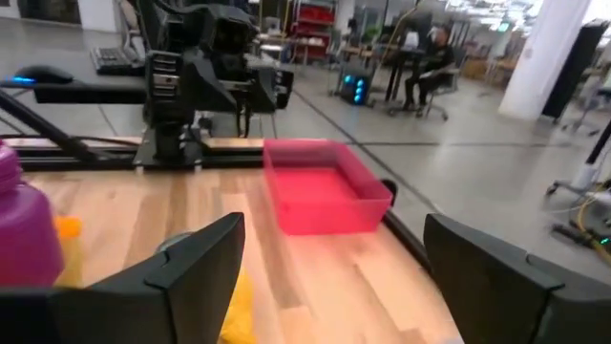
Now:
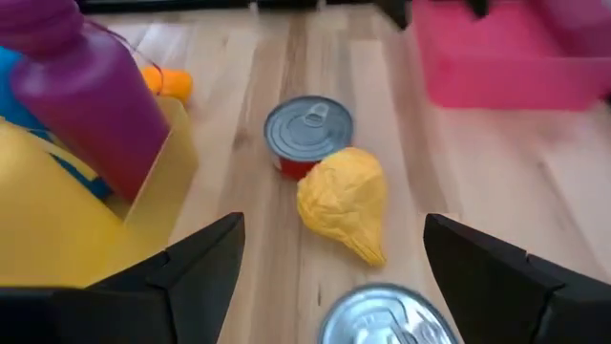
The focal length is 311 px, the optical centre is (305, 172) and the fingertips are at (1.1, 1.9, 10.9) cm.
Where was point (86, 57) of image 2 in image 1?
[11, 204]
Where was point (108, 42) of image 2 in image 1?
[32, 194]
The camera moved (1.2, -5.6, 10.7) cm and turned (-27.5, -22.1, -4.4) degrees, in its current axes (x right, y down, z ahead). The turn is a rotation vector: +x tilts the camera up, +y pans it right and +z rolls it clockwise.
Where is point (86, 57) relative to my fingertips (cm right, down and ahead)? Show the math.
Match in image 1: (11, 204)
Lens distortion: small
With the camera's turn undone = (11, 204) rotated by (27.5, 22.1, 4.4) degrees = (176, 42)
Disparity in x = 176 - 86 = 90 px
Pixels from centre = 176 - 305 = -129 px
Depth = (focal length · move right - pixels from centre · move ahead) / disparity = (311 · 1.2 - (-129) · 10.7) / 90 = (373.2 - (-1380.3)) / 90 = 1753.5 / 90 = 19.5 cm
Right of the camera ≈ -14.0 cm
Down from the camera ≈ -7.3 cm
Offset = (right, down, depth) - fingertips = (-14.0, -7.3, 19.5) - (1.1, 1.9, 10.9) = (-15.1, -9.2, 8.6) cm
Between the fingers? no
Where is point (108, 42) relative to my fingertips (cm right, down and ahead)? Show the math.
Match in image 1: (32, 194)
Lens distortion: small
With the camera's turn undone = (32, 194) rotated by (27.5, 22.1, 4.4) degrees = (188, 33)
Disparity in x = 188 - 108 = 80 px
Pixels from centre = 188 - 305 = -117 px
Depth = (focal length · move right - pixels from centre · move ahead) / disparity = (311 · 1.2 - (-117) · 10.7) / 80 = (373.2 - (-1251.9)) / 80 = 1625.1 / 80 = 20.3 cm
Right of the camera ≈ -13.1 cm
Down from the camera ≈ -8.6 cm
Offset = (right, down, depth) - fingertips = (-13.1, -8.6, 20.3) - (1.1, 1.9, 10.9) = (-14.2, -10.5, 9.4) cm
Between the fingers? no
